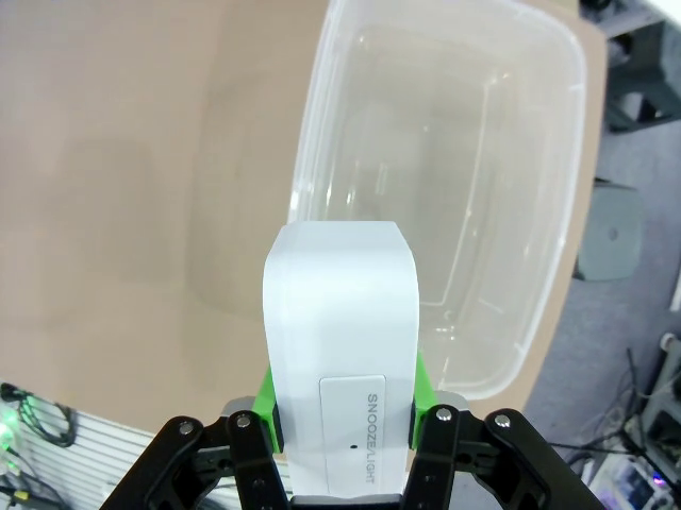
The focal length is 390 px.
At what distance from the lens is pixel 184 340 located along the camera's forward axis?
398 mm

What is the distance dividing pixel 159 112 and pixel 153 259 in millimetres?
152

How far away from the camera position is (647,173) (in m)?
1.26

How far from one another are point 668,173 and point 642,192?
21.4cm

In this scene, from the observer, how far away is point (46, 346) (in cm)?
39.6

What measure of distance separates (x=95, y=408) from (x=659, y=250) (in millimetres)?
2035

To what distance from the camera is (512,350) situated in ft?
1.01

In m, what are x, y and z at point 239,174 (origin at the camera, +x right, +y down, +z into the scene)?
(-0.097, -0.085, 0.357)

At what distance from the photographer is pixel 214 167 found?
1.162 ft

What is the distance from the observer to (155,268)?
0.38 metres

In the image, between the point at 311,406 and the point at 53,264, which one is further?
the point at 53,264

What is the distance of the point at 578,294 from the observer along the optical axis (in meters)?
1.39

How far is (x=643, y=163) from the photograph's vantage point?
124.8cm

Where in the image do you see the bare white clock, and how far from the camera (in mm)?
(341, 340), 106 mm

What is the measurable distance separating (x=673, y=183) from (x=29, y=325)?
2162 mm

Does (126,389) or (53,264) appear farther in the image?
(126,389)

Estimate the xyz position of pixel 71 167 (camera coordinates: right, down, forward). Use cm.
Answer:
(-29.6, -10.6, 34.5)

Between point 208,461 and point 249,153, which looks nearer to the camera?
point 208,461
